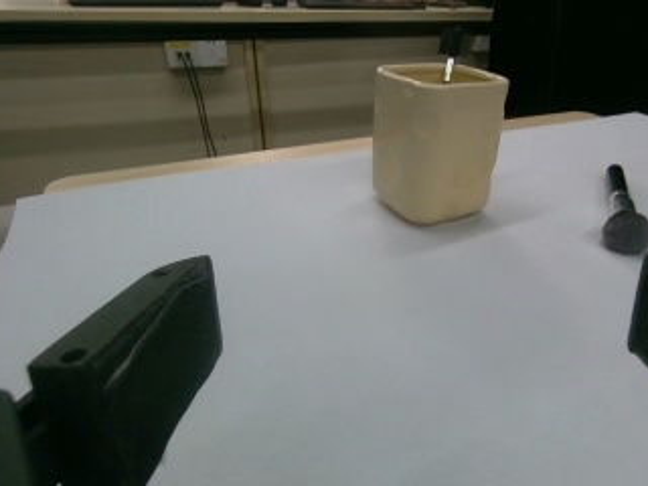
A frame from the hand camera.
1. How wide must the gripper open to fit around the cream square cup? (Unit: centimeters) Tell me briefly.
From the image, the width of the cream square cup is estimated at 9.6 cm.
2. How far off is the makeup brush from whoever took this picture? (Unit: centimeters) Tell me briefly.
The makeup brush is at a depth of 33.2 cm.
